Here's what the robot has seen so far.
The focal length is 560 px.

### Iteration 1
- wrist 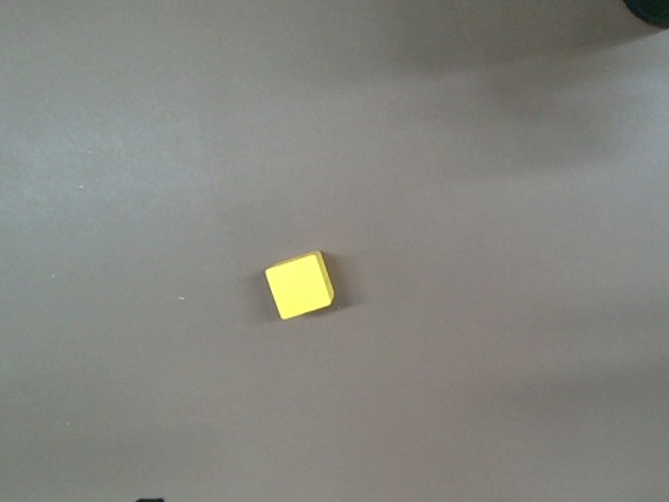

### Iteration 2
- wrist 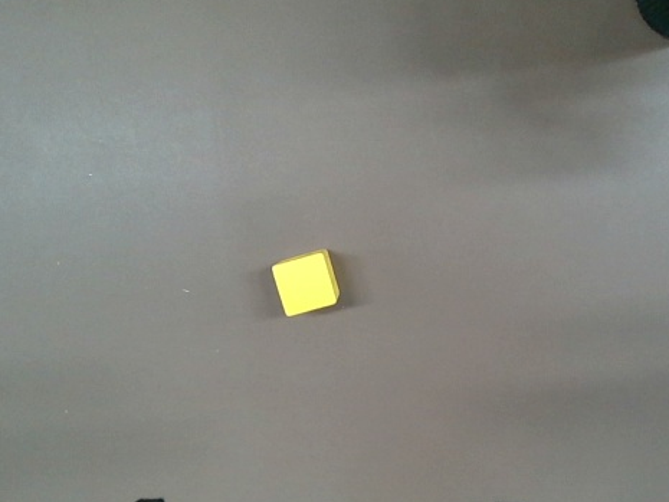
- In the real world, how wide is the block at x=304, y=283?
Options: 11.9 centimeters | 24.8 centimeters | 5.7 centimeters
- 5.7 centimeters
